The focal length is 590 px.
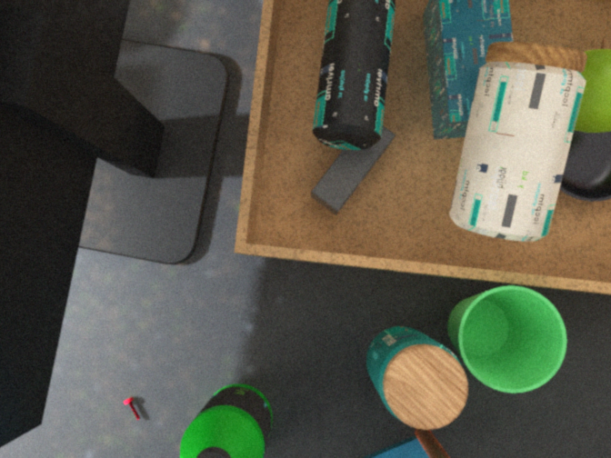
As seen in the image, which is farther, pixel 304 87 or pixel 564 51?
pixel 304 87

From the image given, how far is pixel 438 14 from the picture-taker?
54.2 cm

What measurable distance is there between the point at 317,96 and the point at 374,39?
0.222ft

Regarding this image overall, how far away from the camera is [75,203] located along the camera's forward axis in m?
0.480

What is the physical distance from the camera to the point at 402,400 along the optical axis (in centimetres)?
45.3

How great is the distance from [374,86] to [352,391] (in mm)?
293

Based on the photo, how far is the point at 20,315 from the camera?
421 mm

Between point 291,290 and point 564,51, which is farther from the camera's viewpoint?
point 291,290

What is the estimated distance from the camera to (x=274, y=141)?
60.4cm

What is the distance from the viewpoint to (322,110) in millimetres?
512

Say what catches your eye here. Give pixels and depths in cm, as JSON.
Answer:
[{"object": "cup", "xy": [509, 338], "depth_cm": 58.1}, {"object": "box", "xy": [459, 55], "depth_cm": 53.3}, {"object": "jar", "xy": [518, 139], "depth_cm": 45.7}, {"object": "block", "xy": [348, 174], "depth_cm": 55.7}]

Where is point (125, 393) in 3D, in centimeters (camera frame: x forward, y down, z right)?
(59.2, 16.6, -18.2)

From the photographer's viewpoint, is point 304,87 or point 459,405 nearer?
point 459,405

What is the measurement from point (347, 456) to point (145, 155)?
0.351 m

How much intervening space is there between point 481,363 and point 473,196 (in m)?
0.172

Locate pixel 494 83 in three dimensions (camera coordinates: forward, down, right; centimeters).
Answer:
(46.5, -11.3, 14.5)

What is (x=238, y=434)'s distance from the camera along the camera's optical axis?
464 millimetres

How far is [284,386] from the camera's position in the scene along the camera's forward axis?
23.23 inches
